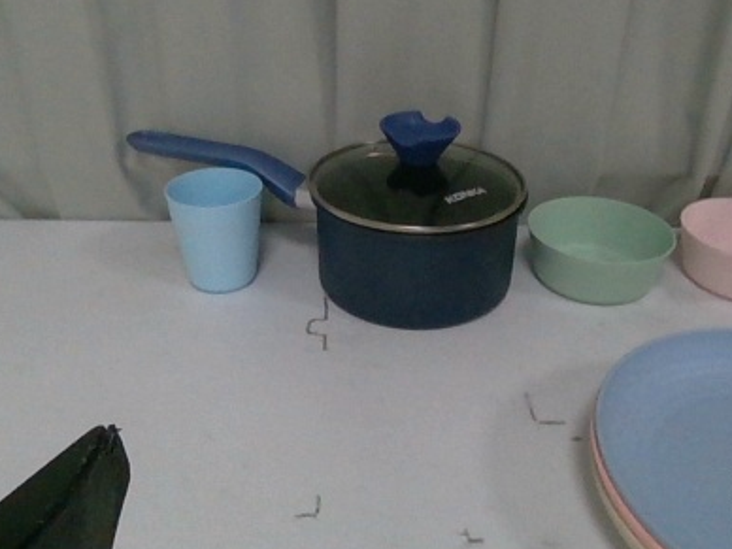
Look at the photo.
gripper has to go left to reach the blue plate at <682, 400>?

no

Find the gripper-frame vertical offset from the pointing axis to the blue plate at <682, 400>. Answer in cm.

24.4 cm down

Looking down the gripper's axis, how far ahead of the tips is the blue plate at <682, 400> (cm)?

30.3 cm

